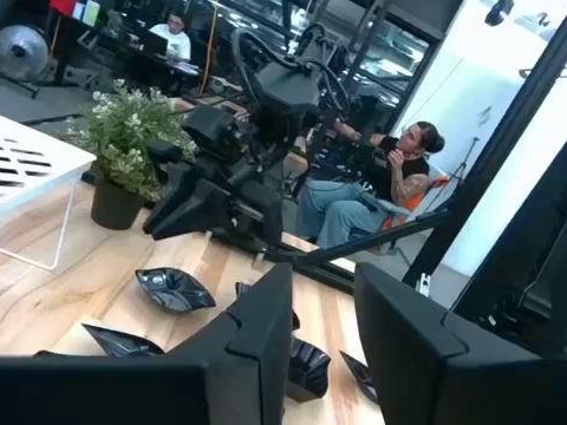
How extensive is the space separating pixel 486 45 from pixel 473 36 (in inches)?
6.48

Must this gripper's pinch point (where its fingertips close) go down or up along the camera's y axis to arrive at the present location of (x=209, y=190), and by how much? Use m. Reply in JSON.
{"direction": "up", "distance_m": 0.042}

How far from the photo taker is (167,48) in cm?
368.8

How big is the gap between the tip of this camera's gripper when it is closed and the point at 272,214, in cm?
29.6

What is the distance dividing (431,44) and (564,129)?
1554 mm

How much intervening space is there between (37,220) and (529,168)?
12.741 feet

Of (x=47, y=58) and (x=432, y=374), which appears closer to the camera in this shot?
(x=432, y=374)

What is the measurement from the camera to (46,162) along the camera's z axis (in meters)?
0.384

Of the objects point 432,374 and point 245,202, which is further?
point 245,202

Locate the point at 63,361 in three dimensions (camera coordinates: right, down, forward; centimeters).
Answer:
(-2.0, 1.4, 3.5)

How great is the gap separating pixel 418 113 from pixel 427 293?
3.755 meters

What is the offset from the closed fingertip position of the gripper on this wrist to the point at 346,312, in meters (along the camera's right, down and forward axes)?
(0.108, 0.169, 0.612)

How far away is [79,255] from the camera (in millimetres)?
529

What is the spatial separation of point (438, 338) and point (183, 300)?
1.574 ft

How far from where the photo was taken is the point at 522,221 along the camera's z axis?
2679 mm

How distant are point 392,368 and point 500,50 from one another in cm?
453.4

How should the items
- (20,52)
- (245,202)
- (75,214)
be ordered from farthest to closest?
1. (20,52)
2. (75,214)
3. (245,202)

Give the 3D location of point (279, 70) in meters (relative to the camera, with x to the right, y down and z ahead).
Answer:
(-0.004, -0.155, 0.418)

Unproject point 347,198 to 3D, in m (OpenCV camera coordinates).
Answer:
(0.416, -0.087, 2.463)

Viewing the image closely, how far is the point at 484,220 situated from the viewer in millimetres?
3565

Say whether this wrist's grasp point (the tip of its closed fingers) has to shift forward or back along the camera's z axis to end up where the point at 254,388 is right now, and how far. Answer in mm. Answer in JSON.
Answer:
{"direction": "back", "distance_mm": 56}

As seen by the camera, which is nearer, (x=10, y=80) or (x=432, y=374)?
(x=432, y=374)

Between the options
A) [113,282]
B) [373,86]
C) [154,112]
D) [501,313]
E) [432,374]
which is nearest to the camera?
[432,374]

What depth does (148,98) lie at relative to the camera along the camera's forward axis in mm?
577

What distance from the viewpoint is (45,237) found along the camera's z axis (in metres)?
0.530

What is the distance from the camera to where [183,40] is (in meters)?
3.767

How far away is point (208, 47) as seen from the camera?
151.15 inches
